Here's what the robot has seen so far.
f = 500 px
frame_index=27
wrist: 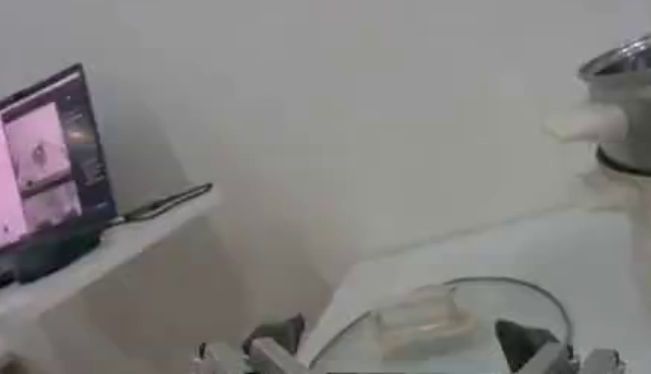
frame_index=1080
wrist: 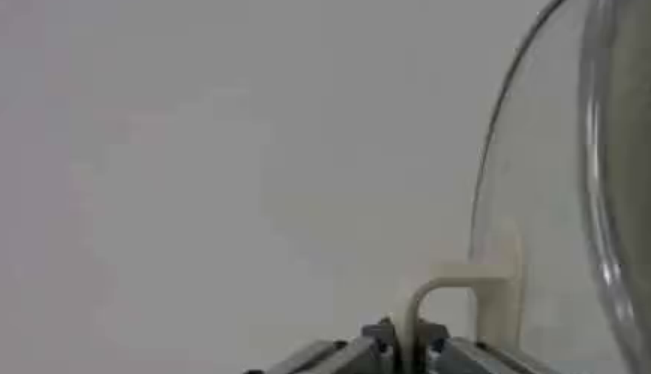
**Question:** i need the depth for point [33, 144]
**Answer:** 19.1 inches

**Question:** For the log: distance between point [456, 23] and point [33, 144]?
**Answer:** 15.7 inches

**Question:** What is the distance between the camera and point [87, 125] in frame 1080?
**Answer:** 18.6 inches

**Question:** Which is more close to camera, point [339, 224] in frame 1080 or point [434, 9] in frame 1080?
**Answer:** point [434, 9] in frame 1080

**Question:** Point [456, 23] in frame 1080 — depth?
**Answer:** 16.7 inches

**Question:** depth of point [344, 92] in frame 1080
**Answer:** 17.7 inches

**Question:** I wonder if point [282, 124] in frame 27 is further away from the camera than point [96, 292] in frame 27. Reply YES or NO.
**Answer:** NO

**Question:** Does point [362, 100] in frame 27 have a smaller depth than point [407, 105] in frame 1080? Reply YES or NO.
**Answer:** NO

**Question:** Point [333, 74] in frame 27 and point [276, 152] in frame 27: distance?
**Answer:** 6.6 inches

